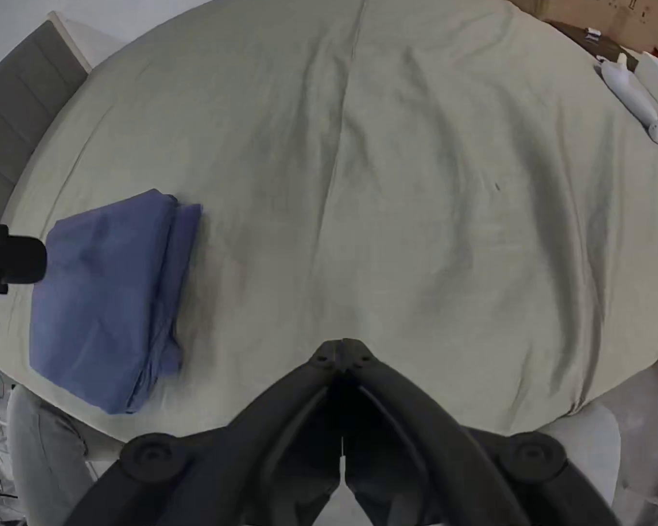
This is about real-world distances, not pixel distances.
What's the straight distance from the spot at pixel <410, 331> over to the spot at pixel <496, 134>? Around 19.2 cm.
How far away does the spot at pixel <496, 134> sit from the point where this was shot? It's 20.0 cm away.
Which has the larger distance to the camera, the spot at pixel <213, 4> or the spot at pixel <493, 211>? That would be the spot at pixel <213, 4>.
